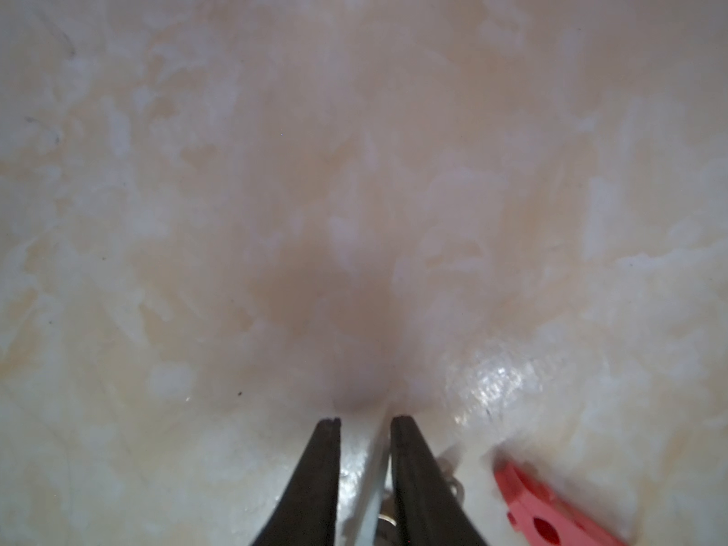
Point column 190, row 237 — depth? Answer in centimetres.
Roughly 10.5 cm.
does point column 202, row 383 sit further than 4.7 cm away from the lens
Yes.
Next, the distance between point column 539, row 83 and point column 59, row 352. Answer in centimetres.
Roughly 18.8 cm.
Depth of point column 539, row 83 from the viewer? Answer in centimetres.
Roughly 9.9 cm.
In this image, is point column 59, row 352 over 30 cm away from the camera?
No.
